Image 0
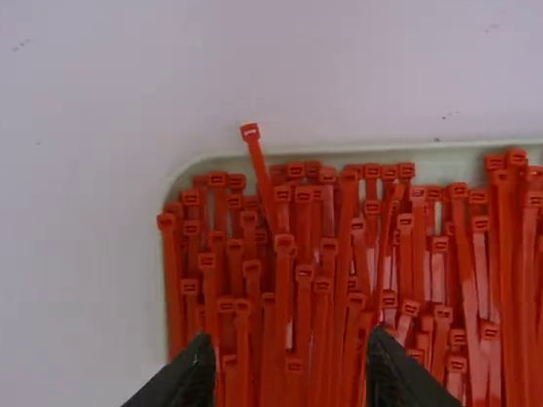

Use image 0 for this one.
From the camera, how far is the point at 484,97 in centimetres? 20.7
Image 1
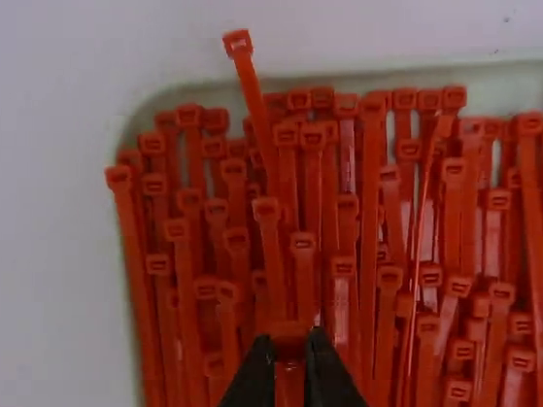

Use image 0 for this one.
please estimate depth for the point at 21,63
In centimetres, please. 22.5
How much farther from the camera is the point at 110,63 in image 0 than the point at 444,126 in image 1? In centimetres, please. 8.6
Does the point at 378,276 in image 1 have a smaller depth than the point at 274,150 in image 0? yes
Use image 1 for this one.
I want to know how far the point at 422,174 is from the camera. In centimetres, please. 14.1
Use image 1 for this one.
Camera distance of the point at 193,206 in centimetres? 14.3
